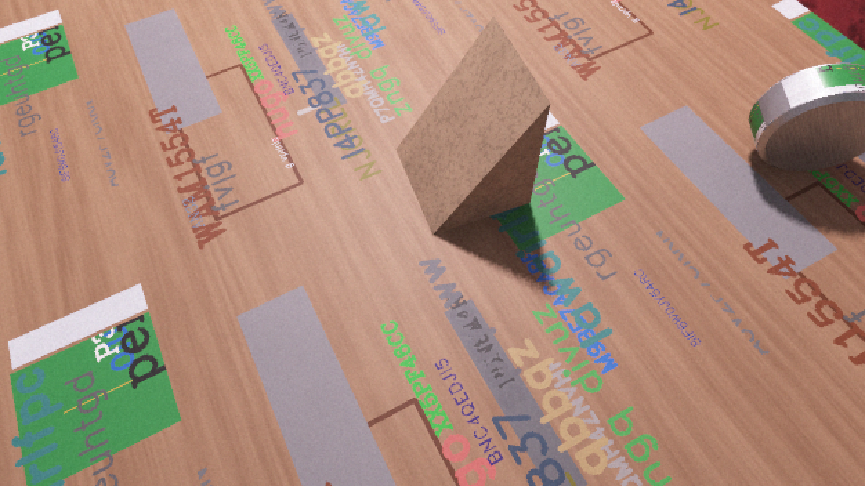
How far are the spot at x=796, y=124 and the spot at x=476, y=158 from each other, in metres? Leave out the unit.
0.224
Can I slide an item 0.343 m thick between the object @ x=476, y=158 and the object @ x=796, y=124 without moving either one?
No
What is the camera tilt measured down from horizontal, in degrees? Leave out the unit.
60
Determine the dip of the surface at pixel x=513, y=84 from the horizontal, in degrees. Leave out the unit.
54
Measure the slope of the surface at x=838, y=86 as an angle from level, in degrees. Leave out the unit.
13
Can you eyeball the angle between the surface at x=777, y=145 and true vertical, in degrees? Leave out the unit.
0
